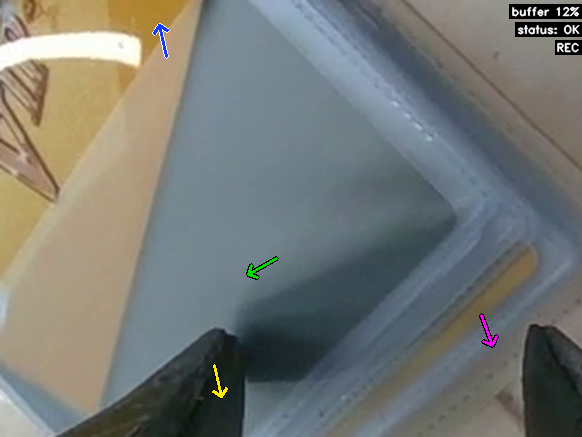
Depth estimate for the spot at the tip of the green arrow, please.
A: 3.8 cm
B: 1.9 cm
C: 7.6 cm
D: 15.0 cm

D: 15.0 cm

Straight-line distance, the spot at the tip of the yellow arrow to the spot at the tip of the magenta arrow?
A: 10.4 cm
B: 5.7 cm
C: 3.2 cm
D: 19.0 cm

B: 5.7 cm

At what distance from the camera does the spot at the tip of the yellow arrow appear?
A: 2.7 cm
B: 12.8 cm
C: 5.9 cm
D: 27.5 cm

B: 12.8 cm

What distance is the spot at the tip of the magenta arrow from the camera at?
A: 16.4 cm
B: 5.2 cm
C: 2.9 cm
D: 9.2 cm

A: 16.4 cm

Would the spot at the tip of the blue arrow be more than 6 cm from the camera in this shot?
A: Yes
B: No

A: Yes

